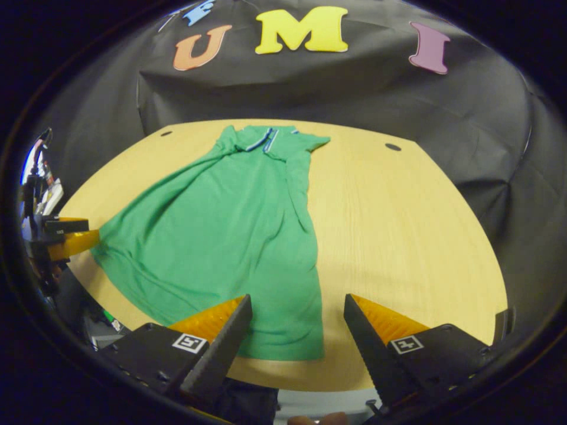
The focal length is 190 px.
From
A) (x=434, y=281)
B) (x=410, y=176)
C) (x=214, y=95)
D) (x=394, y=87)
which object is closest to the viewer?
(x=434, y=281)

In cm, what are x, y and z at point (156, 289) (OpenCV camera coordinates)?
(-15.0, 9.8, 16.4)

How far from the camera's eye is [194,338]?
67 millimetres

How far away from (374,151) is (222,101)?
66.0 cm

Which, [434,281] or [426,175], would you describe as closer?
[434,281]

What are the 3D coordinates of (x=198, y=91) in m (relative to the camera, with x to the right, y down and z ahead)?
(-0.402, -0.620, 0.621)

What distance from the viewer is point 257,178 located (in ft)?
1.04

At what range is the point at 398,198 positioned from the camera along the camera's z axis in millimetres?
289

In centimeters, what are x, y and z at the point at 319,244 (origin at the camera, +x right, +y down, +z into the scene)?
(4.3, 4.4, 22.2)

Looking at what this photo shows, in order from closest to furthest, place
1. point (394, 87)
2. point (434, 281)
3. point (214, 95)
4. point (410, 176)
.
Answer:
point (434, 281)
point (410, 176)
point (394, 87)
point (214, 95)

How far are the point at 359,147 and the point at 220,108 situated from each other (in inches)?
24.93

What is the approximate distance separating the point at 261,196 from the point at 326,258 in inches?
5.53

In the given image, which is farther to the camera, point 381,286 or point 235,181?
point 235,181

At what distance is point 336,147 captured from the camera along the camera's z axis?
0.44m

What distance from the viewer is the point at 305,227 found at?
0.24 m

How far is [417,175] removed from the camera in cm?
35.4

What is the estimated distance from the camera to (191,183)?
0.31 metres

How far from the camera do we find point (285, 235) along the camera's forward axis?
231 mm

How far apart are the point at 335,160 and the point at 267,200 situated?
20.4cm

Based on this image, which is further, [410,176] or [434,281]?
[410,176]

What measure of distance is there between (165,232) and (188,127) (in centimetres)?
64.4

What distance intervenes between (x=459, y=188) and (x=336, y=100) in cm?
58.9

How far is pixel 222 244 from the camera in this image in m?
0.22
